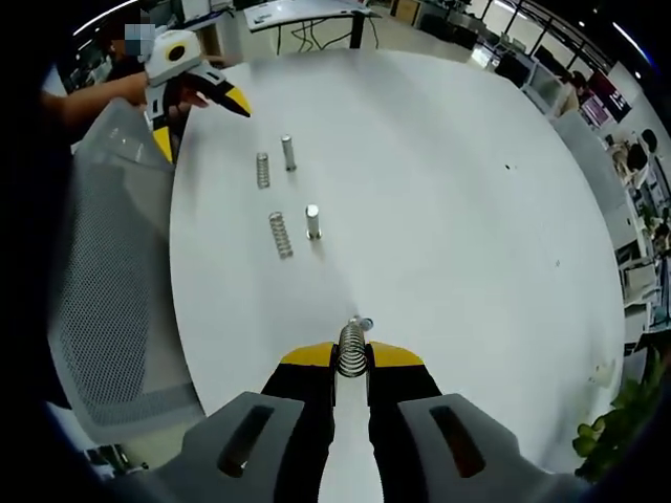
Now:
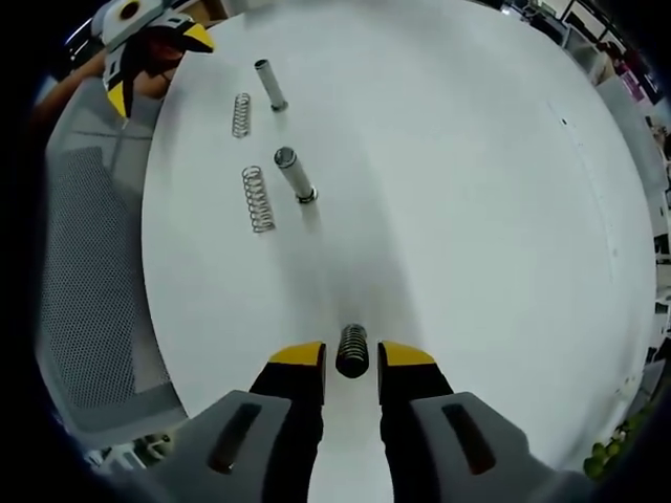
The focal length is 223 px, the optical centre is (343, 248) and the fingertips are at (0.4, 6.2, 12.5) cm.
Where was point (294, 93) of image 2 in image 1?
[303, 156]
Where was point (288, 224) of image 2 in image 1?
[303, 253]
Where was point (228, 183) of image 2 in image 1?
[252, 225]
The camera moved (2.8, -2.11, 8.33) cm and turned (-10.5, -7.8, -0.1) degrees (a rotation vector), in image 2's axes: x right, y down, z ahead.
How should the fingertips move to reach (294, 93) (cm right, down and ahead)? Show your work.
Match in image 1: (303, 156)
Lens distortion: too large to triangulate
Depth ≈ 17.5 cm
Right of the camera ≈ -4.9 cm
Down from the camera ≈ -15.0 cm
From the fingertips = (right, down, depth) − fingertips = (-4.9, -15.0, 17.5) − (0.4, 6.2, 12.5) = (-5.3, -21.2, 5.0) cm
Would closing now pinch that exact spot? no
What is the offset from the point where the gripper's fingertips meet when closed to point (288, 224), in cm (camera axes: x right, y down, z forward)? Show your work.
Match in image 1: (303, 253)
Lens distortion: small
Corrected for the turn = (303, 253) rotated by (10.5, 7.8, 0.1) degrees = (334, 212)
Shift in x = 334 − 288 = 46 px
Pixels from centre = 334 − 343 = -9 px
Depth = (focal length × move right − pixels from centre × move ahead) ÷ shift = (223 × 2.8 − (-9) × 8.33) ÷ 46 = (624.4 − (-74.97)) ÷ 46 = 699.37 ÷ 46 = 15.2 cm
Right of the camera ≈ -3.9 cm
Down from the camera ≈ -1.6 cm
From the fingertips = (right, down, depth) − fingertips = (-3.9, -1.6, 15.2) − (0.4, 6.2, 12.5) = (-4.3, -7.8, 2.7) cm
Would closing now pinch that exact spot? no
